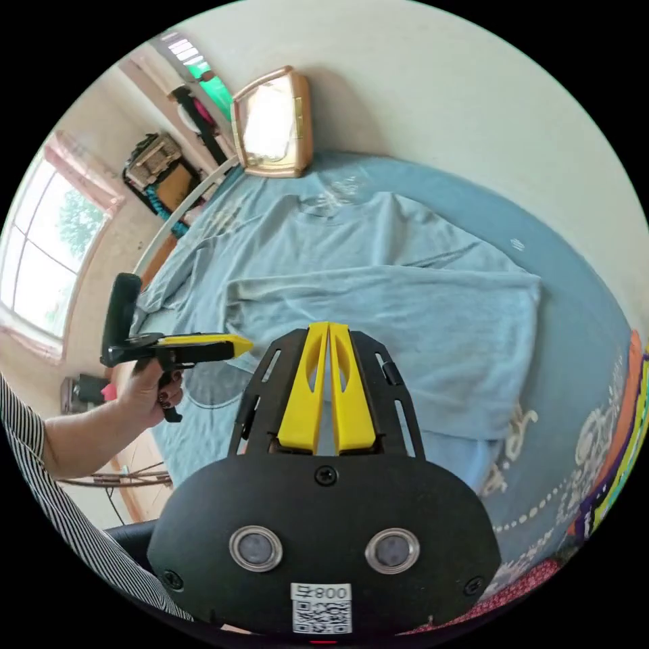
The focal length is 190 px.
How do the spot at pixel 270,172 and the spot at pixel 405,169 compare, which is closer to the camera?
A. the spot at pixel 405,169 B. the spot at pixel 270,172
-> A.
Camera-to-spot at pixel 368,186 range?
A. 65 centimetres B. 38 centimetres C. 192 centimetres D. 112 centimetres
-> B.
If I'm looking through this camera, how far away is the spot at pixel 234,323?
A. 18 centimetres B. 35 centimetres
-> B.
